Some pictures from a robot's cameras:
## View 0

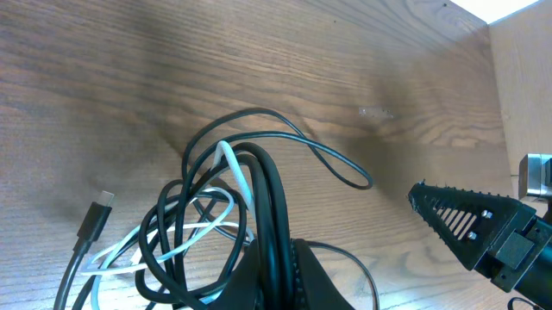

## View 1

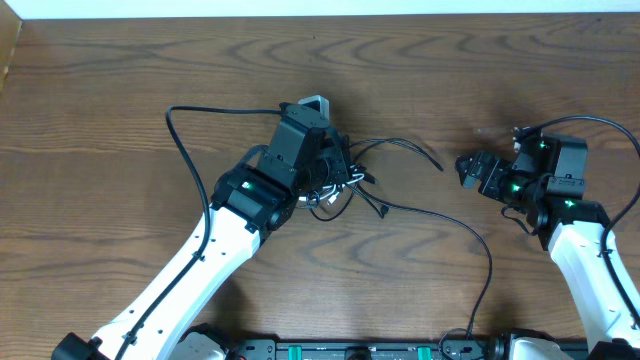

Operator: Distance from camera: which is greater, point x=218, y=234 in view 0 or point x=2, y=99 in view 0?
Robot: point x=218, y=234 in view 0
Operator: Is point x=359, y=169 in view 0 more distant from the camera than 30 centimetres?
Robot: Yes
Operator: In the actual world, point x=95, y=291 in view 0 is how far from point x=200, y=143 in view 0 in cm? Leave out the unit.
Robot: 15.5
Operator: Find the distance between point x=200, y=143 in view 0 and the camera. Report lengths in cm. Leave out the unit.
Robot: 29.3
